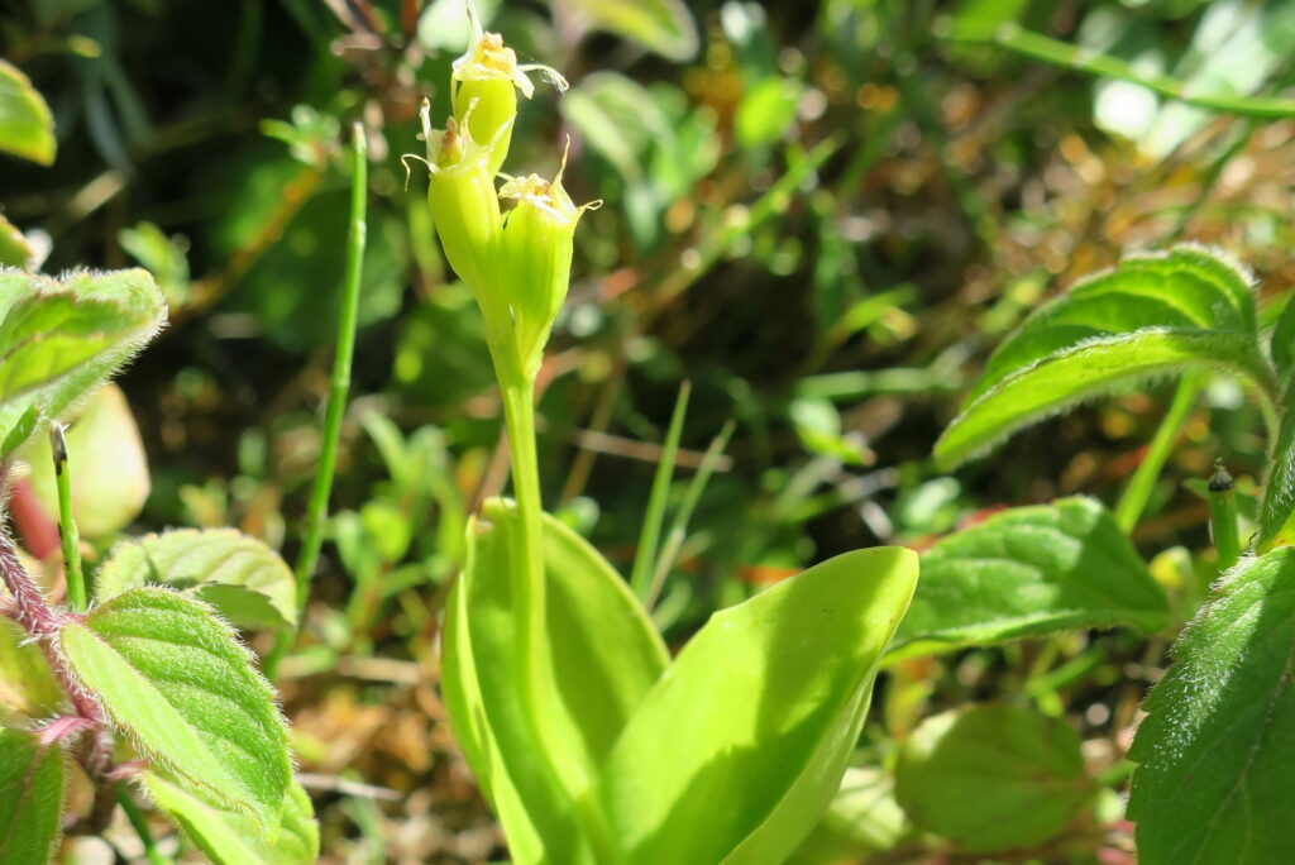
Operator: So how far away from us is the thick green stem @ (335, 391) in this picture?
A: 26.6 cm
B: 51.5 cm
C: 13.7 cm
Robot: C
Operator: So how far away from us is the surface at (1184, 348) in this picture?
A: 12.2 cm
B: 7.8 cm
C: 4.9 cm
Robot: A
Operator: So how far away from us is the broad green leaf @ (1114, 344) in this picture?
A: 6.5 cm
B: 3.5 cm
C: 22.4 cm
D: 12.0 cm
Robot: D
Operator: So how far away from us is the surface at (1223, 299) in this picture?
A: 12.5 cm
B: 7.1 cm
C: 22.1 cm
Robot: A
